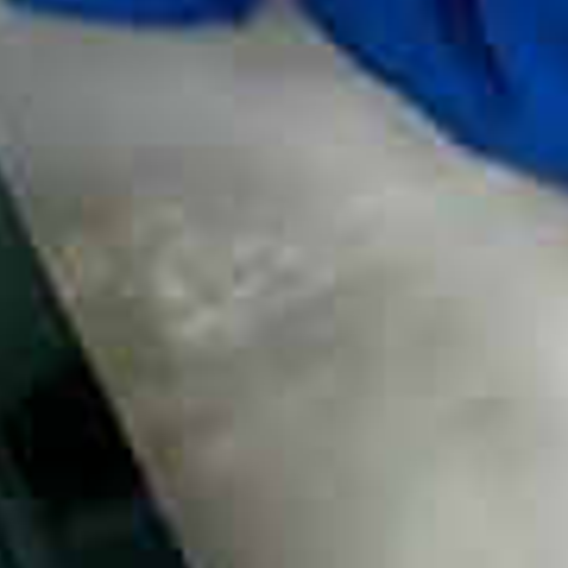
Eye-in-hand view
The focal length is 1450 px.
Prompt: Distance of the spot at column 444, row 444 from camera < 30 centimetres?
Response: Nope

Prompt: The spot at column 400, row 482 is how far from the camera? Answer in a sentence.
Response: The camera sees the spot at column 400, row 482 at a depth of 47.5 centimetres.

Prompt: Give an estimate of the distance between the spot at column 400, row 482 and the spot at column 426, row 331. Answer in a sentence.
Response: The distance of the spot at column 400, row 482 from the spot at column 426, row 331 is about 5.4 centimetres.

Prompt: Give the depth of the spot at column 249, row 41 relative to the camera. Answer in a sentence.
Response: Measured from the camera, the spot at column 249, row 41 is 56.4 centimetres away.

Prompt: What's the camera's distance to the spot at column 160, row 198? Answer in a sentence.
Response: Measured from the camera, the spot at column 160, row 198 is 54.4 centimetres away.

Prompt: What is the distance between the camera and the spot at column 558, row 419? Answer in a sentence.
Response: From where the picture was taken, the spot at column 558, row 419 is about 47.2 centimetres away.

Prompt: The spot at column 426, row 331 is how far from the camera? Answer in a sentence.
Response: In this image, the depth of the spot at column 426, row 331 is roughly 49.6 centimetres.

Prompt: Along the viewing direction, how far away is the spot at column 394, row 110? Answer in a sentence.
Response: The spot at column 394, row 110 is at a depth of 53.6 centimetres.

